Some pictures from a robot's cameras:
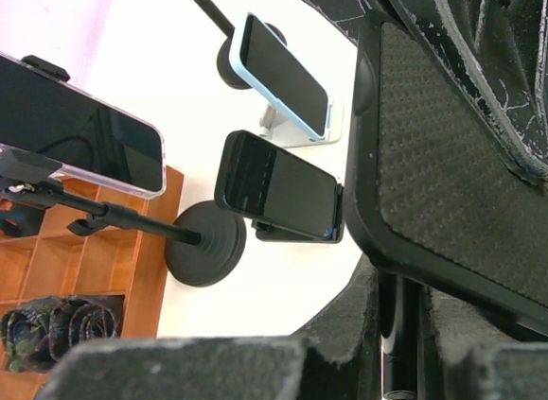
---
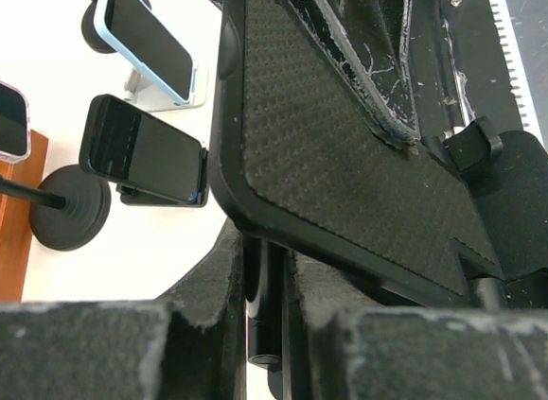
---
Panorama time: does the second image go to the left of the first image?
No.
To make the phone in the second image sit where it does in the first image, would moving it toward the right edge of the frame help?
Yes.
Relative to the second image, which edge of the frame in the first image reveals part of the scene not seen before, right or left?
Left.
